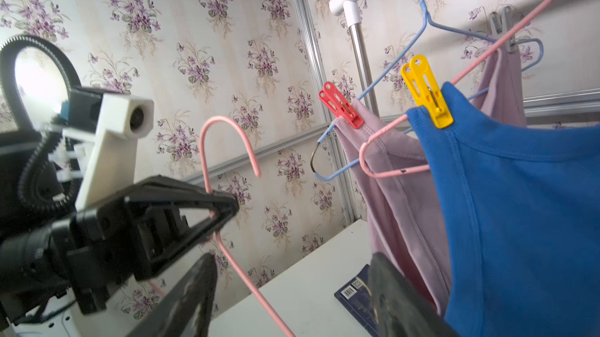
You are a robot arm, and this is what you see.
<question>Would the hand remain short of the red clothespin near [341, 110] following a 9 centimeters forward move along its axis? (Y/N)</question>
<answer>Y.</answer>
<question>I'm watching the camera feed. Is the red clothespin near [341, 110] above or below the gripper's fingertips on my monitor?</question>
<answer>The red clothespin near [341, 110] appears above the gripper's fingertips in the picture.</answer>
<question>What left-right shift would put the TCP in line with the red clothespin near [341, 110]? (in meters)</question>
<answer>Roughly 0.052 meters right.</answer>
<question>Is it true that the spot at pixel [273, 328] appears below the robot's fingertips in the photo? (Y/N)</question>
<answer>Y.</answer>
